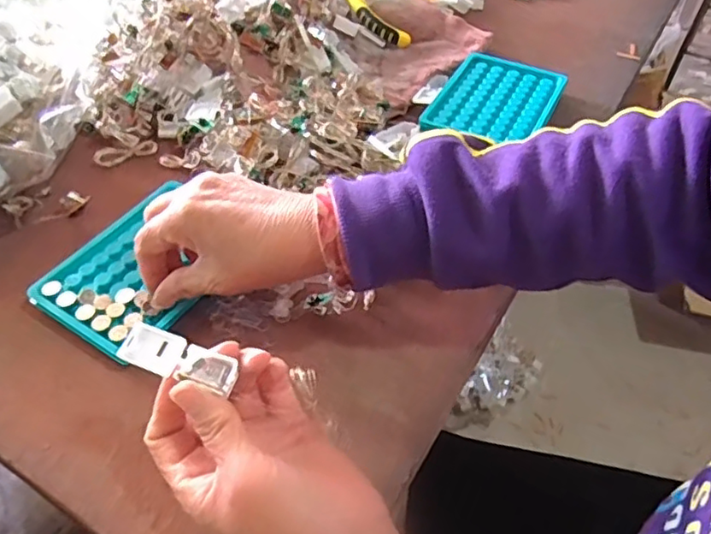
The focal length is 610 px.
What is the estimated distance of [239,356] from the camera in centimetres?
29.2

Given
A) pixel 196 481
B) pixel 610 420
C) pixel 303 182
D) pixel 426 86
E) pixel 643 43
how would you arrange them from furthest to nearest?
pixel 610 420, pixel 643 43, pixel 426 86, pixel 303 182, pixel 196 481

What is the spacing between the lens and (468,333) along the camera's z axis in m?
0.386

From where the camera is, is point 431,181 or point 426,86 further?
point 426,86

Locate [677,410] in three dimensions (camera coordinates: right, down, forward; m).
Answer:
(0.622, 0.276, 1.182)

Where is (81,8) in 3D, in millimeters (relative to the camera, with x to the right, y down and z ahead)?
(-303, -286, 664)

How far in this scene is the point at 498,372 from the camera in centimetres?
112.1

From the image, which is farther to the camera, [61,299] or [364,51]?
[364,51]

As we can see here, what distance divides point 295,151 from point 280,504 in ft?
0.955

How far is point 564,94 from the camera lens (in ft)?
1.858

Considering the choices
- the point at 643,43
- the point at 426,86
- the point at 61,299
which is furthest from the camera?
the point at 643,43

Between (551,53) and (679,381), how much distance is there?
0.829 metres

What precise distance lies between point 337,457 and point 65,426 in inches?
6.33

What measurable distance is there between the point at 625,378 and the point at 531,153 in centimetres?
100.6

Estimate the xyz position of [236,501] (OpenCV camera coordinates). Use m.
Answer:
(-0.051, 0.100, 0.264)

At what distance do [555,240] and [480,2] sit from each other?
471 millimetres

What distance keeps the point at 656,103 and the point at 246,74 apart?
1.196 m

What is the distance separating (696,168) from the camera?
0.961 feet

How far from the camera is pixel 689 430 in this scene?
1.177m

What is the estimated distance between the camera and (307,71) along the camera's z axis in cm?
53.8

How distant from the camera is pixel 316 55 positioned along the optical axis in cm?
54.1

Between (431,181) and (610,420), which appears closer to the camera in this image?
(431,181)

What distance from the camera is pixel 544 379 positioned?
3.894 ft
